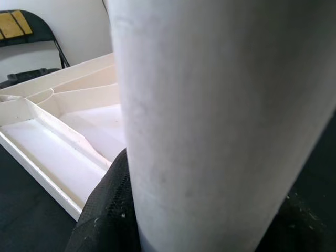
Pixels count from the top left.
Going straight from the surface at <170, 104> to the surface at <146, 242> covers 4.3 centimetres.
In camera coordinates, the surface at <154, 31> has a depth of 4.7 centimetres.
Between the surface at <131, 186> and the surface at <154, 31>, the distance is 4.2 centimetres.
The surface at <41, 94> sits 26.2 centimetres from the camera.
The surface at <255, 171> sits 5.5 centimetres from the camera.
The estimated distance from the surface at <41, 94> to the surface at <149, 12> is 26.4 centimetres.
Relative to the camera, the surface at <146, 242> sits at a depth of 6.4 centimetres.
